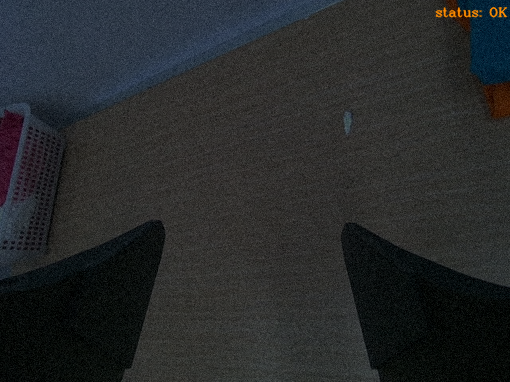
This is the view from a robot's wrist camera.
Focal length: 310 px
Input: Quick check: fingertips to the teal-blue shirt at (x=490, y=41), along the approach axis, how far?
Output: 20.1 centimeters
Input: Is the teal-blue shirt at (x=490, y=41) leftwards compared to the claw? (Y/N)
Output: N
